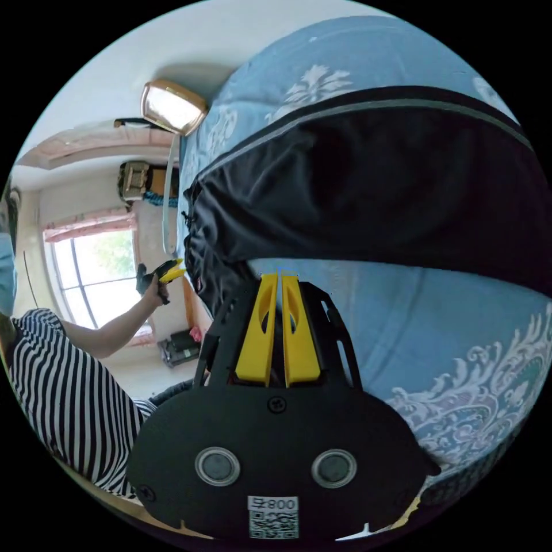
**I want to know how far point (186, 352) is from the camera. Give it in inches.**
About 132.5 in from the camera.

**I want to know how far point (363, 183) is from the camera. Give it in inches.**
The depth is 5.5 in.

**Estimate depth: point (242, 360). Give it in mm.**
64 mm or so.

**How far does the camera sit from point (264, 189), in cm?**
Point (264, 189) sits about 24.6 cm away.

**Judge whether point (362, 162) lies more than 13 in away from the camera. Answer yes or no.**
No

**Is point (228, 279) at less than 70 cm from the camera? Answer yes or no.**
Yes

